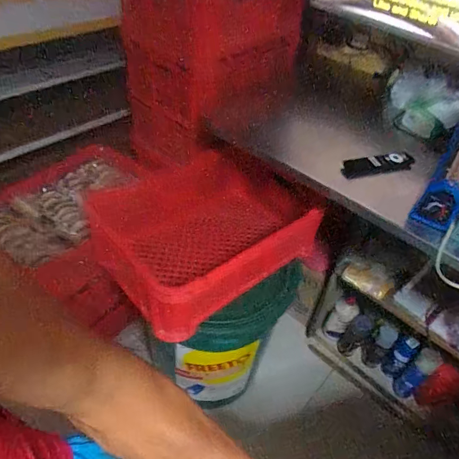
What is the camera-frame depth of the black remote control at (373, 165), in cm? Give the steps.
Edges: (340, 171), (414, 159)
Physical size across the view: about 16.8 cm
Size in the image = sqrt((414 - 340)^2 + (171 - 159)^2) = 75 px
Focal length: about 390 px
Depth = focal length * physical size / size in the image = 390 * 16.8 / 75 = 87.4 cm
